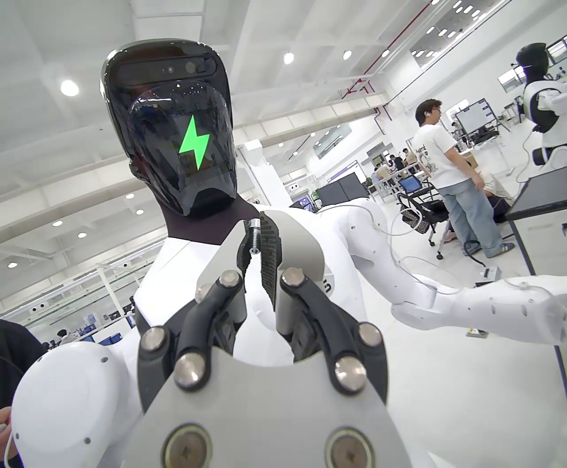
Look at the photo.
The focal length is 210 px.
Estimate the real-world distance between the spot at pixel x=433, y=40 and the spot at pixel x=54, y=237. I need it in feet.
Approx. 36.0 ft
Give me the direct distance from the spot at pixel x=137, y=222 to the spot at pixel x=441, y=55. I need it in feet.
Approx. 31.0 ft
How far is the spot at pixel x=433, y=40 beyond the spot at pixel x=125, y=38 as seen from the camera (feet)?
Approx. 7.4 ft
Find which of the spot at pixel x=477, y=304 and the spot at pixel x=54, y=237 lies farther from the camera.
The spot at pixel x=54, y=237
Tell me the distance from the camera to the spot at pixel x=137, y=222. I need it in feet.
Approx. 19.2 ft
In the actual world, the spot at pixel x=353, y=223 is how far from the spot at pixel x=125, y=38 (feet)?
Approx. 14.4 ft
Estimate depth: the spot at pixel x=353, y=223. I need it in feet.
Approx. 1.3 ft
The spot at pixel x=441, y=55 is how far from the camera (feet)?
Approx. 16.7 ft
